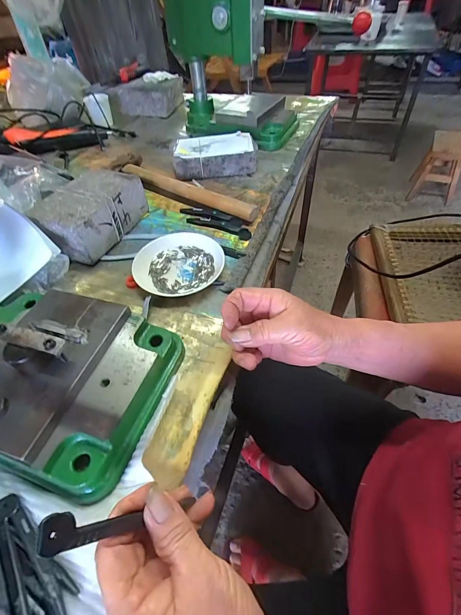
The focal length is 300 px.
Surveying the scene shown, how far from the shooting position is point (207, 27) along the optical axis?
535mm

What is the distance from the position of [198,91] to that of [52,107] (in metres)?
0.346

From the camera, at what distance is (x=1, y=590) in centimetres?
18.9

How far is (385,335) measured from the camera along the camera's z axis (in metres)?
0.278

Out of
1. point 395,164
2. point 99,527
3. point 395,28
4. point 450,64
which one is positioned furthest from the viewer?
point 450,64

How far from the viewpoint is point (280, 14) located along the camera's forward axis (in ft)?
1.830

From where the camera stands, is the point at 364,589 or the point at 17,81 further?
the point at 17,81

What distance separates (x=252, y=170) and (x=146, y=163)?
0.737ft

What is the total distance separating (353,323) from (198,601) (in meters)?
0.230

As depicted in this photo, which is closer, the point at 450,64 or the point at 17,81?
the point at 17,81

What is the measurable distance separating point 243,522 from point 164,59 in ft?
5.909

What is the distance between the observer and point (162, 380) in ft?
0.933

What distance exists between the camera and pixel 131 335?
0.958 feet

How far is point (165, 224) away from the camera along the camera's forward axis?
469mm

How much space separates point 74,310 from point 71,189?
0.752 ft

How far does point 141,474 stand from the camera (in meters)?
0.231

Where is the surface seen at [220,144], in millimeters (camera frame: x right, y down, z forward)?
(-18, -297, 541)

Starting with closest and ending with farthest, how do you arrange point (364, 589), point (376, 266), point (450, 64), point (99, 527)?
point (99, 527), point (364, 589), point (376, 266), point (450, 64)

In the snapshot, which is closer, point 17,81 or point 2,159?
point 2,159

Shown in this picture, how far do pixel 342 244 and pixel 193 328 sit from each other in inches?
40.15

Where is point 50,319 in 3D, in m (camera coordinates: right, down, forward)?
(-0.178, 0.012, 0.292)

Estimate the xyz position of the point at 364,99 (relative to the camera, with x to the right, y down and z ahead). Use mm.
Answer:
(801, -1241, 1774)

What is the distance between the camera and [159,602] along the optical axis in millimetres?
149
